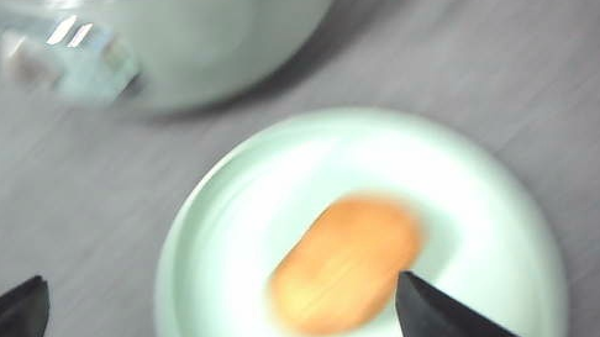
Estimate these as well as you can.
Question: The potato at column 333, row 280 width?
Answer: 0.049 m.

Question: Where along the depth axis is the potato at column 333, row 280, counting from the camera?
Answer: 0.266 m.

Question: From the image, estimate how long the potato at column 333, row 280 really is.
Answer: 0.082 m.

